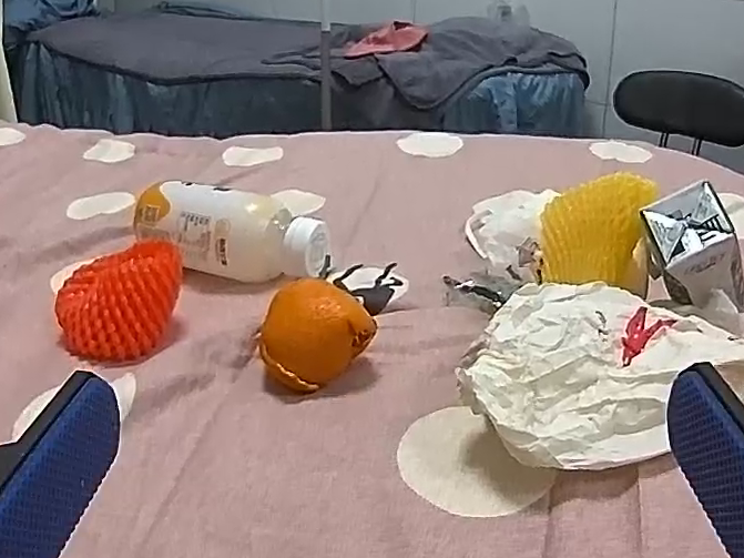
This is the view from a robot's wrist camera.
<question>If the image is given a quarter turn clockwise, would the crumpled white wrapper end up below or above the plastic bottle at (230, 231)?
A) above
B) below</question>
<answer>B) below</answer>
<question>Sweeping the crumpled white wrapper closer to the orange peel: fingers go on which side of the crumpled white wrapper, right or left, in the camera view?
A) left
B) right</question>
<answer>B) right</answer>
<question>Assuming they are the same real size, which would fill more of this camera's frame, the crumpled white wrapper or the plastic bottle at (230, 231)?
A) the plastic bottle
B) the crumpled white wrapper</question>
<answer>B) the crumpled white wrapper</answer>
